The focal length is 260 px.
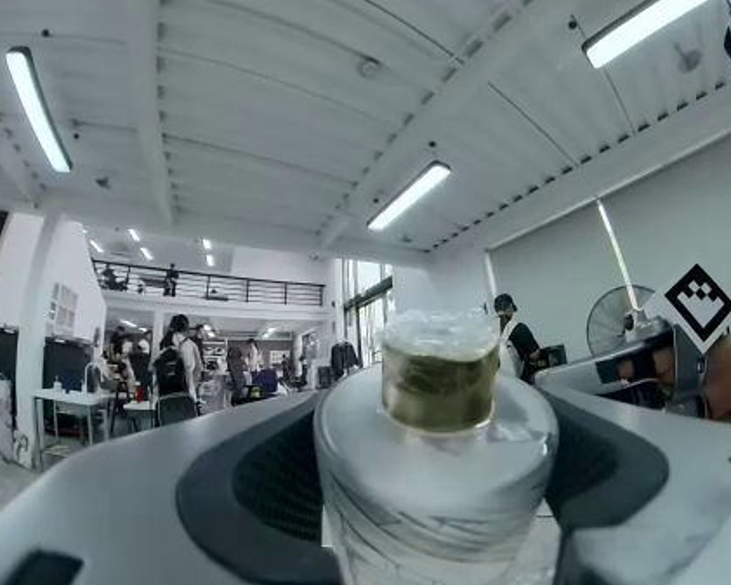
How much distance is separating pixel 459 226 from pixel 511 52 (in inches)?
108.48

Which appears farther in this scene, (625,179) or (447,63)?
(625,179)

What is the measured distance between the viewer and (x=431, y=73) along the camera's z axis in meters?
1.392

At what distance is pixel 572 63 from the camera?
105.9cm

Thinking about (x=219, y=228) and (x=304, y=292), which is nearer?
(x=219, y=228)

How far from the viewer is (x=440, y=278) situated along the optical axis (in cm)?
442.1

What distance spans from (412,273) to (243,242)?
3.043 meters

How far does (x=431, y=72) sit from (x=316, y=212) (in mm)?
2148

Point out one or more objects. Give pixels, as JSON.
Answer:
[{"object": "clear plastic container", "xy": [433, 488]}]

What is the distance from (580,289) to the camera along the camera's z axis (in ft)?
8.151

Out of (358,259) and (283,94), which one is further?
(358,259)

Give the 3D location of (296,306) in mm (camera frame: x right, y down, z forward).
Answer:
(-1782, 364, 6891)

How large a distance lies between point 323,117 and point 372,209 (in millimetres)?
1427

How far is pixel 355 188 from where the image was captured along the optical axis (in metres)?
2.697

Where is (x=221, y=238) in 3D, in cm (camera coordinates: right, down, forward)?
(-182.7, -63.2, 320.8)

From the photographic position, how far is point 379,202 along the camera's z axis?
3.015 metres

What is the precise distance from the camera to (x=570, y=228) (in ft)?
8.404

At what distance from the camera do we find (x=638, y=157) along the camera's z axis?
1.575 metres
